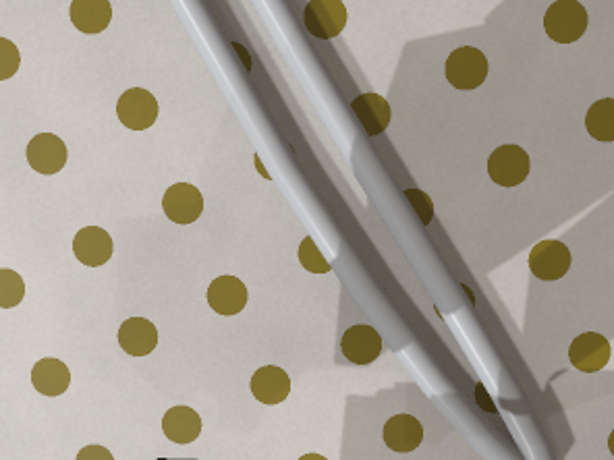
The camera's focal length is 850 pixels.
[request] Distance of the surface at (146, 115) from the lens?
[reply] 17.2 centimeters
[request] Guess how far the surface at (442, 235) is from the lens.
[reply] 17.1 centimeters
[request] Estimate the distance between the camera and the surface at (42, 363).
[reply] 17.7 centimeters
[request] The surface at (498, 48) is how far from the camera?
[reply] 16.8 centimeters
[request] What distance is the surface at (173, 264) from the camera at?
[reply] 17.4 centimeters
[request] what is distance between the surface at (146, 115) and the surface at (42, 363)
[reply] 5.6 centimeters
[request] The surface at (498, 48) is how far from the surface at (442, 235)?
[reply] 3.8 centimeters
[request] Give the 3D distance separating the surface at (173, 264) and the surface at (349, 456).
[reply] 5.4 centimeters
